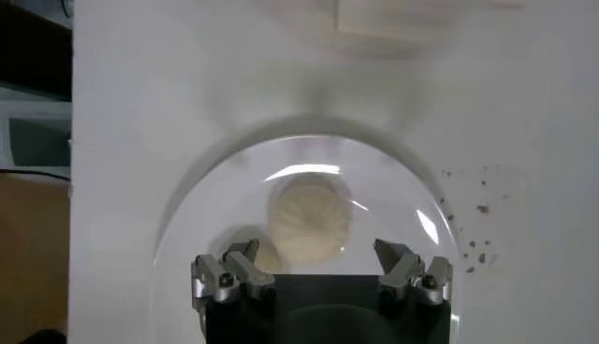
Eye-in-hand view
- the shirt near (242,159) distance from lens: No shirt in view.
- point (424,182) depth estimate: 0.344 meters.
